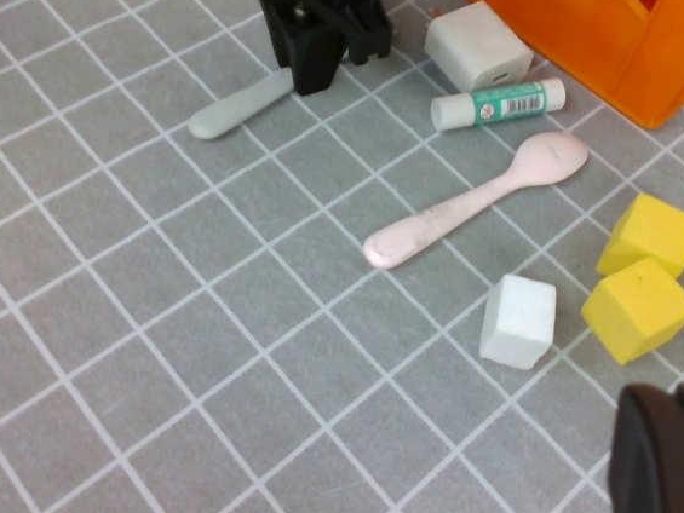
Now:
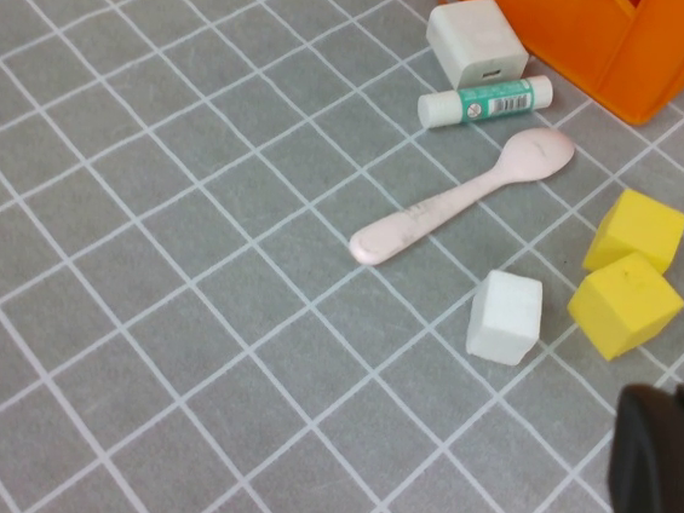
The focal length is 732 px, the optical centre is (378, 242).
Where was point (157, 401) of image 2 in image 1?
[174, 402]
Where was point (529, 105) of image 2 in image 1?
[542, 107]
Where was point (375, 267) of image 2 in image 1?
[389, 271]
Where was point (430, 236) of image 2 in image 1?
[443, 240]
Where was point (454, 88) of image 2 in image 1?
[466, 91]
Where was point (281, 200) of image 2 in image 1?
[296, 203]
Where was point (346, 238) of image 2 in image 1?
[360, 242]
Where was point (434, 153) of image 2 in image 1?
[447, 156]
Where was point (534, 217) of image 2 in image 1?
[547, 221]
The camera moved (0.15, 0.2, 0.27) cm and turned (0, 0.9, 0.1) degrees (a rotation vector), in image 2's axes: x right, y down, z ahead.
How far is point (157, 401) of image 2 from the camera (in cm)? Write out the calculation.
Match in image 1: (174, 402)
Lens distortion: small
Without the rotation = (174, 402) rotated by (0, -0.9, -0.1) degrees = (162, 403)
Shift in x = 162 - 157 = 5 px, too small to triangulate
Estimated depth ≈ 35.0 cm
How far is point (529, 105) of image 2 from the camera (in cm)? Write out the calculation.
Match in image 1: (542, 107)
Lens distortion: small
Without the rotation = (542, 107) rotated by (0, -0.9, -0.1) degrees = (530, 107)
Shift in y = 107 - 105 = 2 px, too small to triangulate
Estimated depth ≈ 46.1 cm
